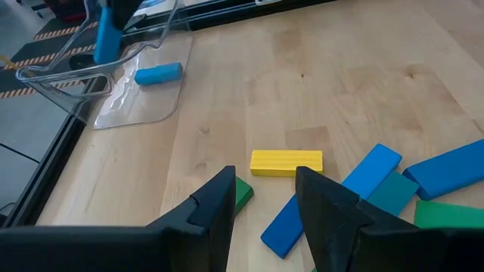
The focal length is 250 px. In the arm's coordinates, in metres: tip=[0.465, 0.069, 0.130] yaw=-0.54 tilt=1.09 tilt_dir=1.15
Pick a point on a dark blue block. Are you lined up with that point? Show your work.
Dark blue block: pixel (283, 233)
Spot straight below the gripper: (290, 261)
Offset right in the picture ~ -0.003 m
Offset up in the picture ~ 0.019 m
Picture right, in the arm's axes = (cos(yaw), sin(yaw)) = (cos(-0.54), sin(-0.54)) = (0.858, -0.514)
Picture up, in the arm's axes = (-sin(yaw), cos(yaw)) = (0.514, 0.858)
Move = offset right * picture right + offset up * picture up = -0.003 * (0.858, -0.514) + 0.019 * (0.514, 0.858) = (0.007, 0.018) m
Goal = tip + move = (0.465, 0.069) + (0.007, 0.018) = (0.472, 0.087) m
Length of the move = sqrt(0.007**2 + 0.018**2) = 0.019 m
Lined up (within 0.02 m)? 0.019 < 0.02, so yes
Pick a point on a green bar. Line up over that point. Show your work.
Green bar: pixel (437, 214)
Spot straight below the gripper: (290, 261)
Offset right in the picture ~ 0.121 m
Offset up in the picture ~ 0.025 m
Picture right, in the arm's axes = (cos(yaw), sin(yaw)) = (cos(-0.54), sin(-0.54)) = (0.858, -0.514)
Picture up, in the arm's axes = (-sin(yaw), cos(yaw)) = (0.514, 0.858)
Move = offset right * picture right + offset up * picture up = 0.121 * (0.858, -0.514) + 0.025 * (0.514, 0.858) = (0.117, -0.041) m
Goal = tip + move = (0.465, 0.069) + (0.117, -0.041) = (0.582, 0.028) m
Length of the move = sqrt(0.117**2 + (-0.041)**2) = 0.124 m
Lined up before moving (within 0.02 m)? 0.124 >= 0.02, so no
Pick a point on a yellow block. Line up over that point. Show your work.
Yellow block: pixel (273, 162)
Spot straight below the gripper: (290, 261)
Offset right in the picture ~ -0.005 m
Offset up in the picture ~ 0.089 m
Picture right, in the arm's axes = (cos(yaw), sin(yaw)) = (cos(-0.54), sin(-0.54)) = (0.858, -0.514)
Picture up, in the arm's axes = (-sin(yaw), cos(yaw)) = (0.514, 0.858)
Move = offset right * picture right + offset up * picture up = -0.005 * (0.858, -0.514) + 0.089 * (0.514, 0.858) = (0.041, 0.079) m
Goal = tip + move = (0.465, 0.069) + (0.041, 0.079) = (0.506, 0.148) m
Length of the move = sqrt(0.041**2 + 0.079**2) = 0.089 m
Lined up before moving (within 0.02 m)? 0.089 >= 0.02, so no
